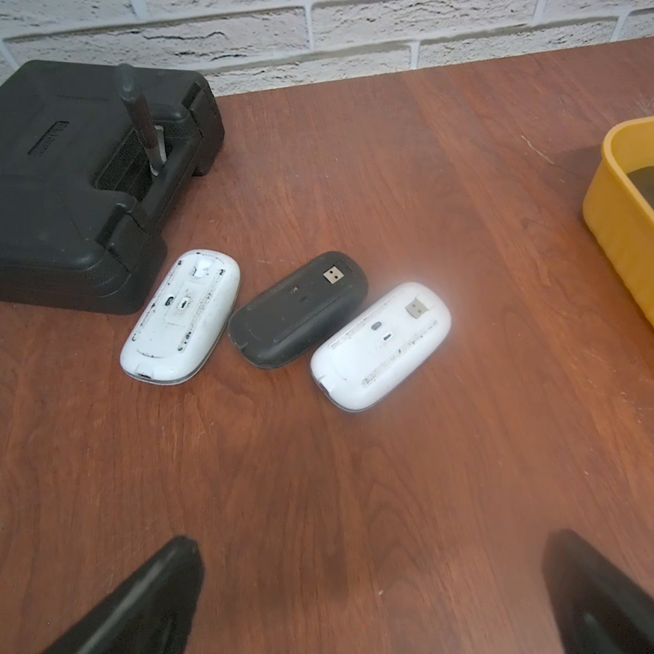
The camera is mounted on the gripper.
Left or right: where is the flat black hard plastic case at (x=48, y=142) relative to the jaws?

left

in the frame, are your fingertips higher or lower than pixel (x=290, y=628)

higher

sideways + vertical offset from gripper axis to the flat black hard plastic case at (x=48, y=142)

left by 268 mm, up by 84 mm

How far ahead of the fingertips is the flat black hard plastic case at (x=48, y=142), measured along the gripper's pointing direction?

270 mm

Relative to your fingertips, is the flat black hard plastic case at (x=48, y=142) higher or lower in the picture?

higher

